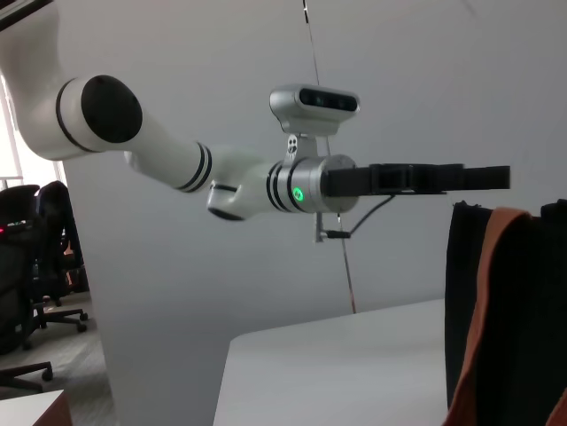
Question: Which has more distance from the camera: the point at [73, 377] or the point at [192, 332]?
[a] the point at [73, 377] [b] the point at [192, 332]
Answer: a

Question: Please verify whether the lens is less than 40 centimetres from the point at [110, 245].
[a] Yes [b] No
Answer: b

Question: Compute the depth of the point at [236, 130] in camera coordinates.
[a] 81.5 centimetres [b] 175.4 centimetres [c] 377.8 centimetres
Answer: a

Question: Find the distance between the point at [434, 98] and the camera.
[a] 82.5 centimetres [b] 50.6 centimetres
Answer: a

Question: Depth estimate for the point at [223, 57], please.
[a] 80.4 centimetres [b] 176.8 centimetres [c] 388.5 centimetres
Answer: a

